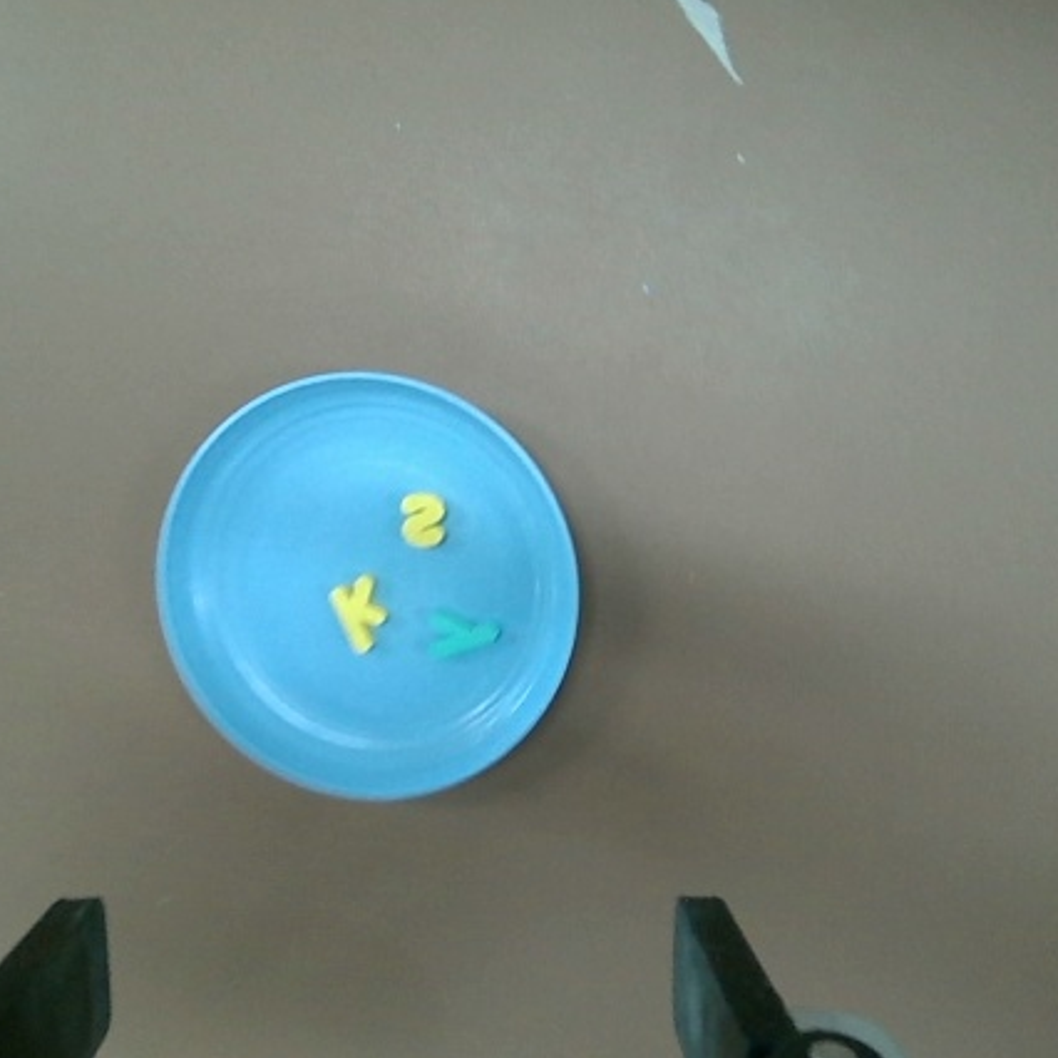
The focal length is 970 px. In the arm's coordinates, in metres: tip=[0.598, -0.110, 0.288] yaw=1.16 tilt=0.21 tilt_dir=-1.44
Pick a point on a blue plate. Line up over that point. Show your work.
Blue plate: at (224, 483)
Spot straight below the gripper: (543, 572)
Offset right in the picture ~ -0.147 m
Offset up in the picture ~ 0.040 m
Picture right, in the arm's axes = (cos(yaw), sin(yaw)) = (cos(1.16), sin(1.16)) = (0.399, 0.917)
Picture up, in the arm's axes = (-sin(yaw), cos(yaw)) = (-0.917, 0.399)
Move = offset right * picture right + offset up * picture up = -0.147 * (0.399, 0.917) + 0.040 * (-0.917, 0.399) = (-0.095, -0.119) m
New position = tip + move = (0.598, -0.110) + (-0.095, -0.119) = (0.503, -0.229) m
Length of the move = sqrt((-0.095)**2 + (-0.119)**2) = 0.152 m
Lined up to begin with (within 0.02 m)? 0.152 >= 0.02, so no
